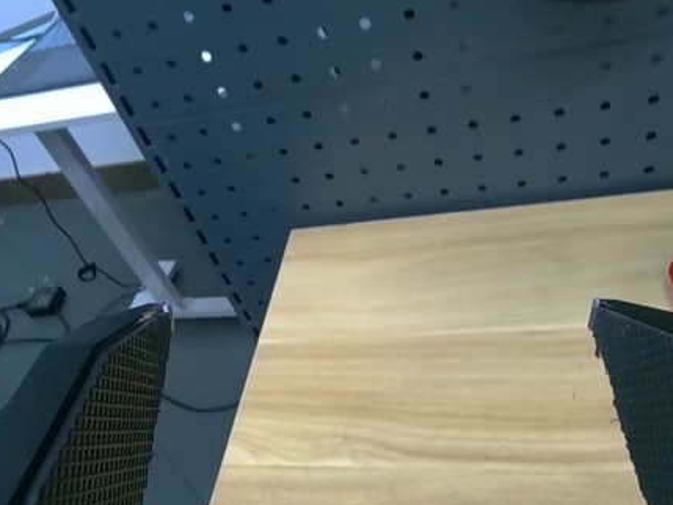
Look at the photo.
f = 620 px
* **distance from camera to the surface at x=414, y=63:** 35.9 centimeters
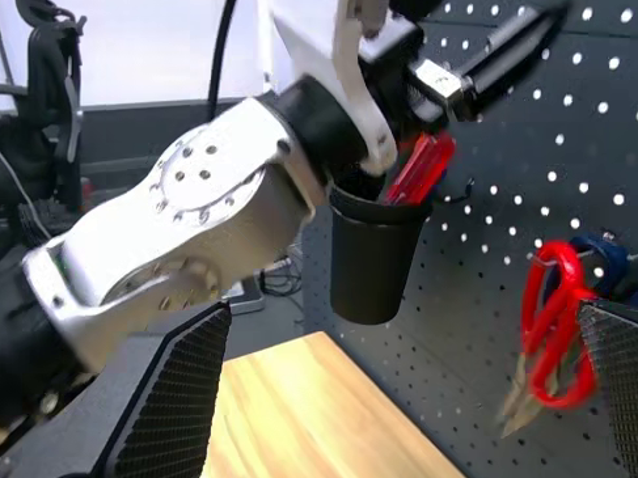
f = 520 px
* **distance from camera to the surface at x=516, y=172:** 32.9 centimeters
